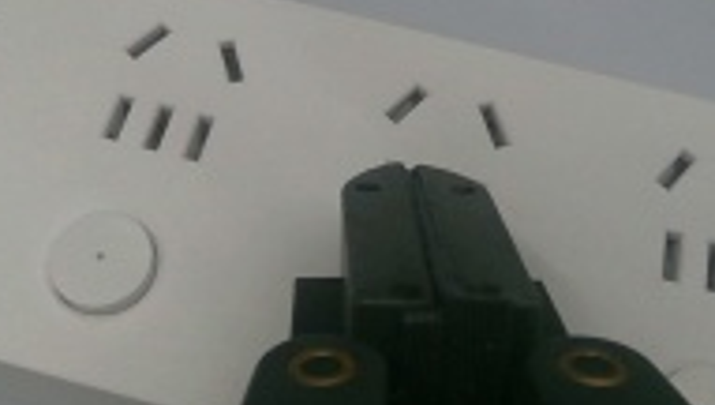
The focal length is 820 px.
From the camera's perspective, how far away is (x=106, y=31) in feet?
0.415

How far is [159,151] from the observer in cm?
11.9

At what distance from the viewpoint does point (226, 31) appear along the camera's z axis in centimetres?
12.8

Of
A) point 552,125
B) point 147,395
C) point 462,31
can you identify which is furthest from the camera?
point 462,31

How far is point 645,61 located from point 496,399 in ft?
0.384

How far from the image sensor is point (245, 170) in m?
0.119

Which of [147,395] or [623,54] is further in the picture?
[623,54]

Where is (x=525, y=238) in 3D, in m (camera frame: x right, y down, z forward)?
(0.024, 0.005, 0.118)

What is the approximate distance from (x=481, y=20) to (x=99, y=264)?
99 mm

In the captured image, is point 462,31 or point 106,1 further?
point 462,31

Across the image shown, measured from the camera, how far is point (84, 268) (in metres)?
0.109

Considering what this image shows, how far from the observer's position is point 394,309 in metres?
0.073

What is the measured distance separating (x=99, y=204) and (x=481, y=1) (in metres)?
0.097

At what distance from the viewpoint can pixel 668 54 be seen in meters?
0.173

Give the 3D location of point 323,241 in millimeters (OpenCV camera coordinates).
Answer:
(-5, 5, 115)

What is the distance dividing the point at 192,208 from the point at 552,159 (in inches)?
2.11

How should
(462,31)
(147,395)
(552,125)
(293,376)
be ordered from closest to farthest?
(293,376) < (147,395) < (552,125) < (462,31)

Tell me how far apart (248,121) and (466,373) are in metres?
0.061

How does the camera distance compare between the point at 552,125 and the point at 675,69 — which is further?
the point at 675,69

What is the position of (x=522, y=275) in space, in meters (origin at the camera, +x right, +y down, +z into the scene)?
(0.015, 0.007, 0.077)

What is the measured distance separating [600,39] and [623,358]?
115mm

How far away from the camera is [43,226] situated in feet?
0.370

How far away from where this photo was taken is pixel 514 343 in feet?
0.244
